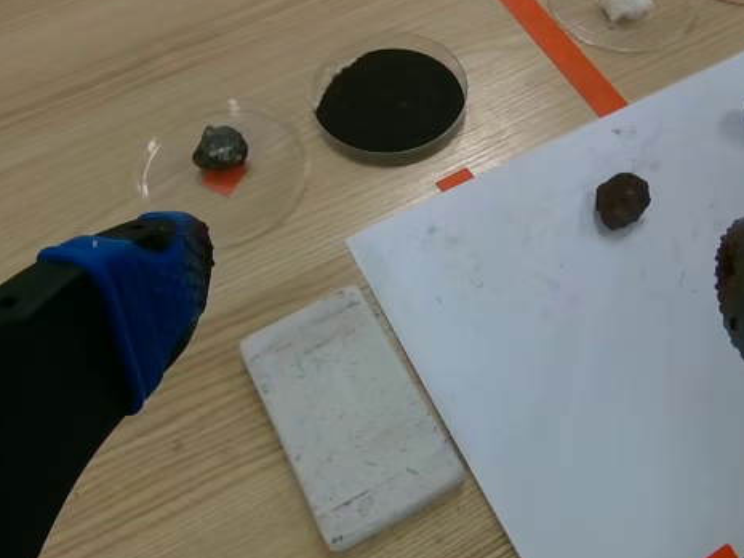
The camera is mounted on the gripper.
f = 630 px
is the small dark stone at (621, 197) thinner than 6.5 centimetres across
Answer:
Yes.
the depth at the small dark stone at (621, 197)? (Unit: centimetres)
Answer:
Close to 30.9 centimetres.
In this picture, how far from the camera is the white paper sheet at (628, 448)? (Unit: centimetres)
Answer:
Approximately 27.0 centimetres.
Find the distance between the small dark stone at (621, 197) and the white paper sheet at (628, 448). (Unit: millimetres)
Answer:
Approximately 119 millimetres.
